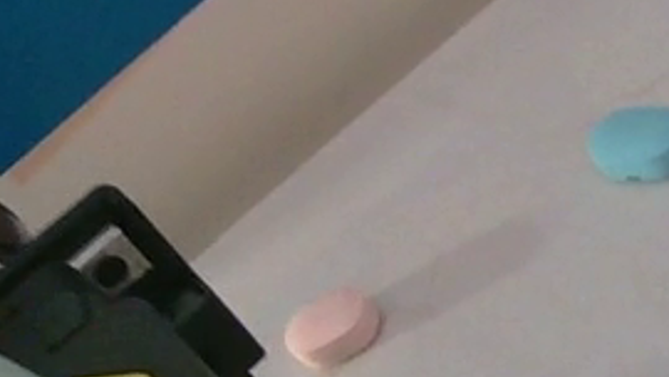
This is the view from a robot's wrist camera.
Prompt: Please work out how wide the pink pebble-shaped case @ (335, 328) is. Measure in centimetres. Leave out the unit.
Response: 6.1

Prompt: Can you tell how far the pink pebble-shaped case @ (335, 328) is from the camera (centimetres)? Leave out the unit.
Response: 59.3

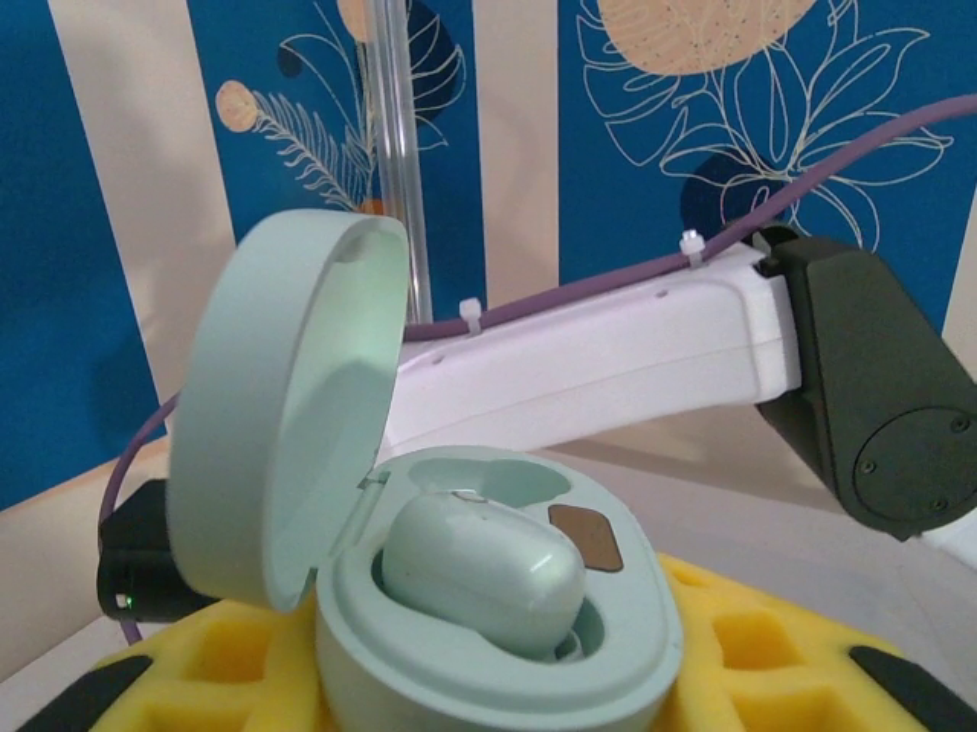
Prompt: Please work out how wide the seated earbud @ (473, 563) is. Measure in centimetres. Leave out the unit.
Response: 1.3

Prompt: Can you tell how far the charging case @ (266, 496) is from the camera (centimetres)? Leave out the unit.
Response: 5.3

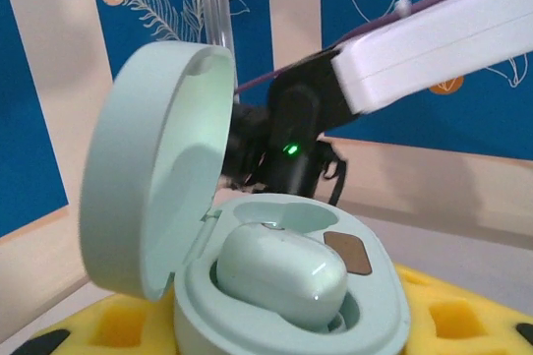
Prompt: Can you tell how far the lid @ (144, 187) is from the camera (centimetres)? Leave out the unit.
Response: 5.3

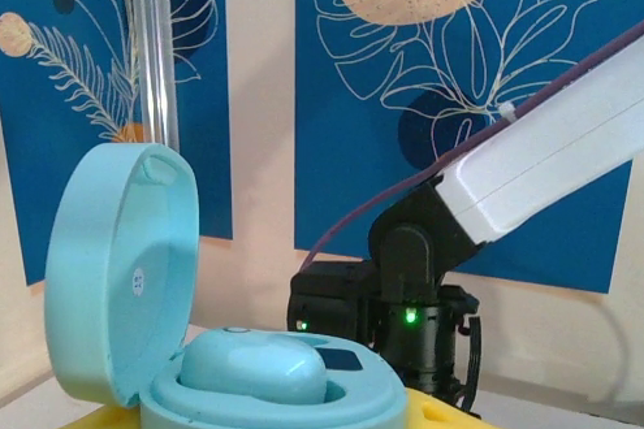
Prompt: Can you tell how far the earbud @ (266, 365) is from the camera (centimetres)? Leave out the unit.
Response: 7.9

